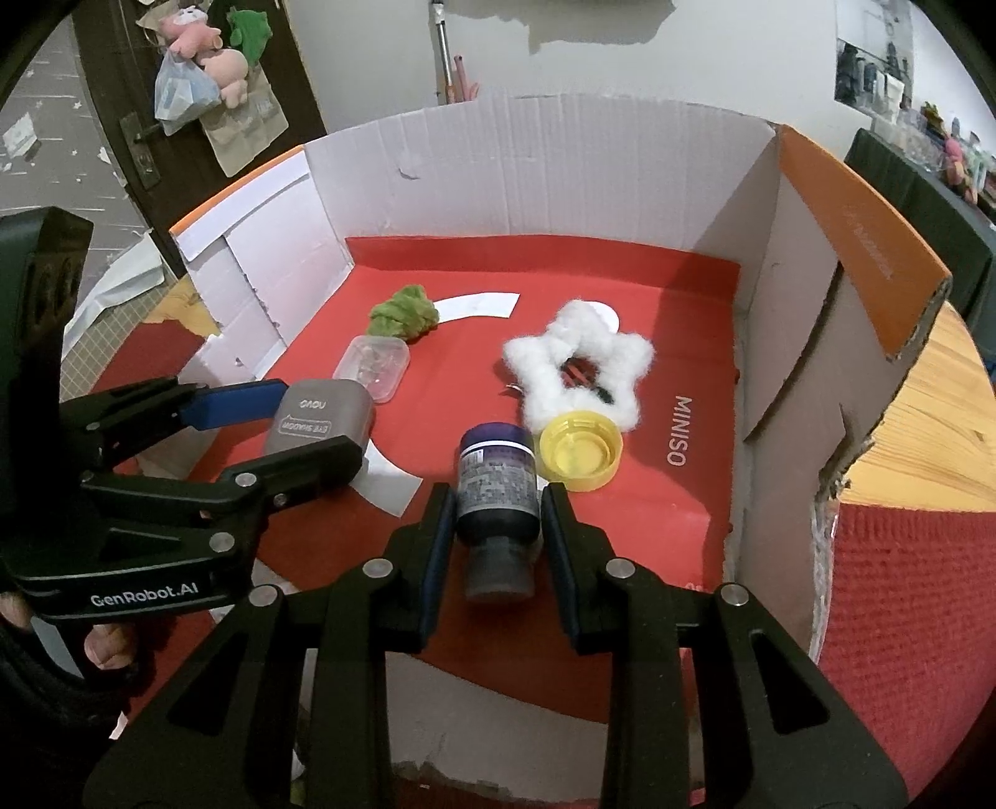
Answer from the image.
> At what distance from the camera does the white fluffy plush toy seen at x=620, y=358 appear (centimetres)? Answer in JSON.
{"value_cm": 15.6}
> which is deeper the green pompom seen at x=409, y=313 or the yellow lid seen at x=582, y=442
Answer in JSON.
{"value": "green pompom"}
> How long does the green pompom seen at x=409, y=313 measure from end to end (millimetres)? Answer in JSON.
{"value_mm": 35}
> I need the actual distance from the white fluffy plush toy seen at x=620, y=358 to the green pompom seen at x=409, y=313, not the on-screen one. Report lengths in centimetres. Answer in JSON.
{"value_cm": 10.4}
